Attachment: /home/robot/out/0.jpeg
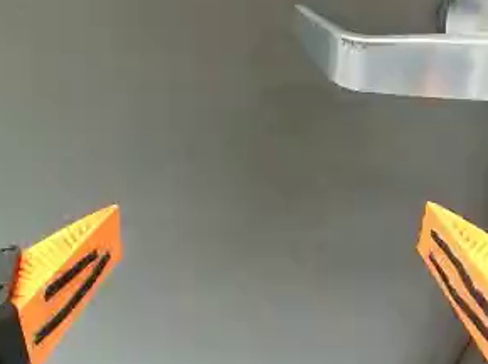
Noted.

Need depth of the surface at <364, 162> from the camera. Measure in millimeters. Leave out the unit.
262
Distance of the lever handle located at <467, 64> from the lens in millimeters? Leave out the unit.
142
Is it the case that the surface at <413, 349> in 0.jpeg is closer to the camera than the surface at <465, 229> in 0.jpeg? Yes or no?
no
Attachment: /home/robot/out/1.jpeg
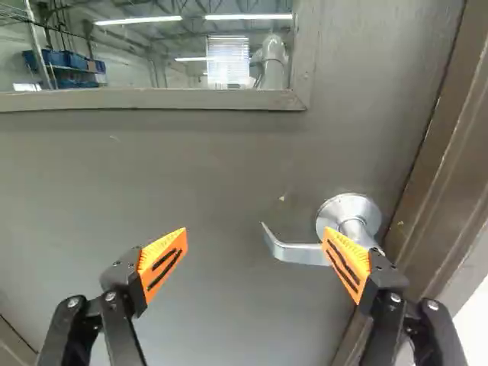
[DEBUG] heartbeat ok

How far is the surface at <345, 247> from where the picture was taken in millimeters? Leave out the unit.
142
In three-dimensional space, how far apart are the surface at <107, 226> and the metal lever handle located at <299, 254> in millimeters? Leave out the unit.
297
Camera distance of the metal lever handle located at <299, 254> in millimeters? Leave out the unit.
201
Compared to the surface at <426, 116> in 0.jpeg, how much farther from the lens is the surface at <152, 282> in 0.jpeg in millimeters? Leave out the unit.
139
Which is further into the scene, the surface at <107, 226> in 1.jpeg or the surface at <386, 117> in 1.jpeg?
surface at <107, 226> in 1.jpeg
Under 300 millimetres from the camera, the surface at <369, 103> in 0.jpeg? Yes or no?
yes
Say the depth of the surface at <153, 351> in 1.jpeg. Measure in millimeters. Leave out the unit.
439
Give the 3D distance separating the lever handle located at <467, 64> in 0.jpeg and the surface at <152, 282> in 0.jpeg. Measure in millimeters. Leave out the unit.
313
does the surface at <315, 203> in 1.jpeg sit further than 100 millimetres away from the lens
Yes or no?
yes
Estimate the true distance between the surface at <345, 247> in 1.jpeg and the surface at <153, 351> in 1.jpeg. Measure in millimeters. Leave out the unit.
560
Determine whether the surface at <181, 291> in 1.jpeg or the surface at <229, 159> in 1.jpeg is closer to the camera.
surface at <229, 159> in 1.jpeg
